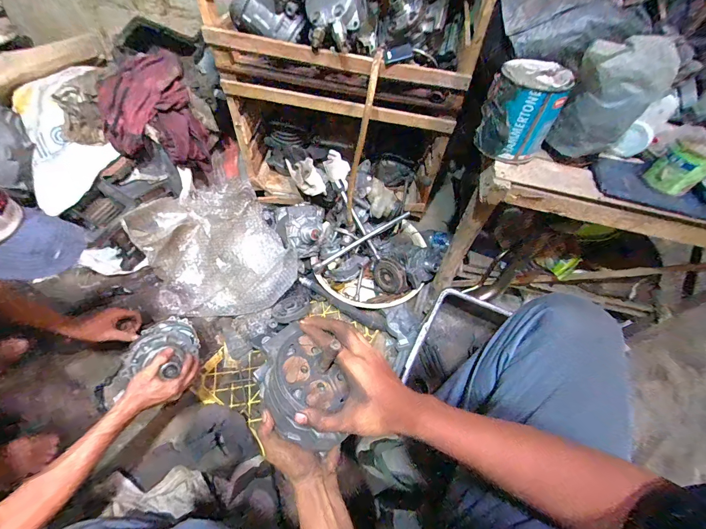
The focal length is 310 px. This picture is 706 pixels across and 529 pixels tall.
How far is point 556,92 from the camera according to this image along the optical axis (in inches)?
17.77

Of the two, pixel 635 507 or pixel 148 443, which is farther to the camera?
pixel 148 443

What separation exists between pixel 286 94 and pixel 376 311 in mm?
634

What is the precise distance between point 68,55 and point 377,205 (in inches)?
43.03

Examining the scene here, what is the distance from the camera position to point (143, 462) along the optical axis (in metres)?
0.672

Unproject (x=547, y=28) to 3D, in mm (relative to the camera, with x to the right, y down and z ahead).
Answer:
(332, -403, 531)

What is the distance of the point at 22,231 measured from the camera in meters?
0.399

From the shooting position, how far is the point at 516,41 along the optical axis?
0.551 metres

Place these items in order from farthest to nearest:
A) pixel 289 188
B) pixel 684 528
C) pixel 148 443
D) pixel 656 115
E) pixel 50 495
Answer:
1. pixel 289 188
2. pixel 148 443
3. pixel 656 115
4. pixel 50 495
5. pixel 684 528

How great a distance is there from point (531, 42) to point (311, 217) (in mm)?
624

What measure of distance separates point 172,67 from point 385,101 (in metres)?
0.602

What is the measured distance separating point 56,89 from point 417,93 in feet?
3.111

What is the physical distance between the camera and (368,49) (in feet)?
2.263

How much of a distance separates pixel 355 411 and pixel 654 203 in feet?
1.912

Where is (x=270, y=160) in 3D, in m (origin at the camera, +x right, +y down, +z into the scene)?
(-0.290, -0.366, 1.089)

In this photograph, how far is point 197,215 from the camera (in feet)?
3.048

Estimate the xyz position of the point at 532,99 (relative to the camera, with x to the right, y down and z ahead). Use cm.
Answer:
(26.8, -24.8, 46.4)

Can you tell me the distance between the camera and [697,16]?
52.7cm

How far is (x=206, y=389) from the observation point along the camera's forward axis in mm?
776

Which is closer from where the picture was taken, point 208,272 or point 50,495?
point 50,495

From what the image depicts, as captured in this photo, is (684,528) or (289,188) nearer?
(684,528)

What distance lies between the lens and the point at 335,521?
37.2cm

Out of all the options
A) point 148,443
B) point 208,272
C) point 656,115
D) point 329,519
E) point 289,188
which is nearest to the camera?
point 329,519
